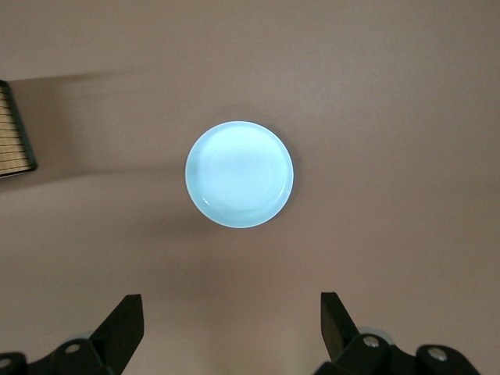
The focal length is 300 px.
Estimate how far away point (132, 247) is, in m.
0.571
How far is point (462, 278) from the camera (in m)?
0.545
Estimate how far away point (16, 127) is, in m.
0.521
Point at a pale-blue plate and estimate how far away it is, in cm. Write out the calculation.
Pixel: (239, 173)
Opposite edges: (201, 136), (277, 213)
Apparent size = √((277 − 201)² + (213 − 136)²) = 108 px
Physical size ≈ 18.6 cm
Distance = focal length × physical size ÷ apparent size = 300 × 18.6 ÷ 108 = 51.7 cm
